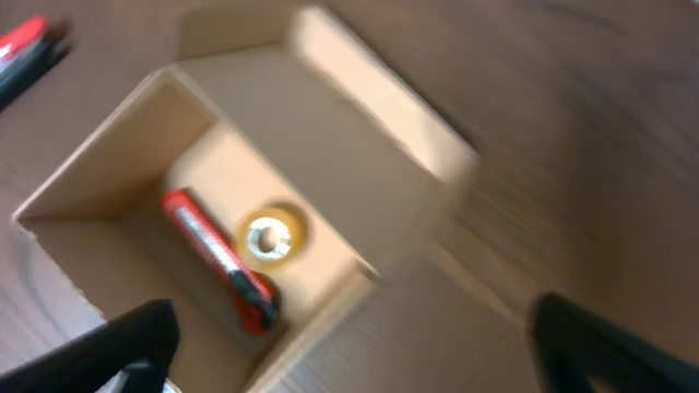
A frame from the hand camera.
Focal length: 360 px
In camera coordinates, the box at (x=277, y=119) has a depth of 24.1 cm.
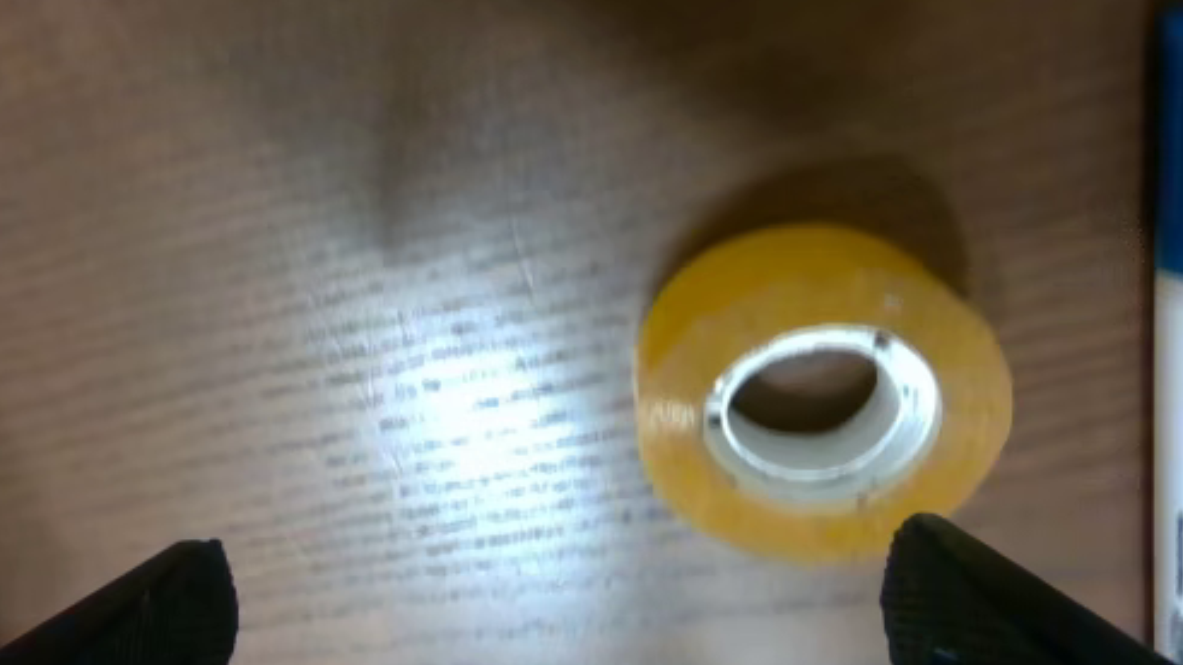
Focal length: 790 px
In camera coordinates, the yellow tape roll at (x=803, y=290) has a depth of 11.3 cm.
